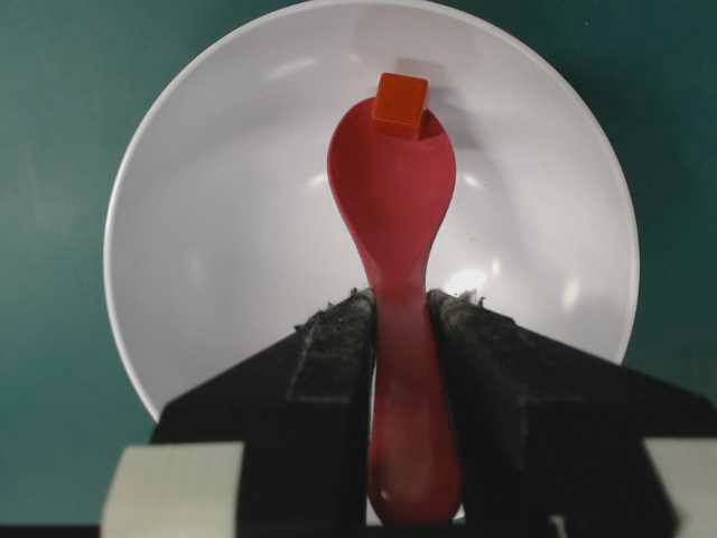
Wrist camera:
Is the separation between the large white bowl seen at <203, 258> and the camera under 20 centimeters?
no
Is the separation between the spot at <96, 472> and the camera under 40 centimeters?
yes
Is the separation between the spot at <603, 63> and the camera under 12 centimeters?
no
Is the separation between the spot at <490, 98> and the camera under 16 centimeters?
no
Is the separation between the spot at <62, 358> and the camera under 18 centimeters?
no
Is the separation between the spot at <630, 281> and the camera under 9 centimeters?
no
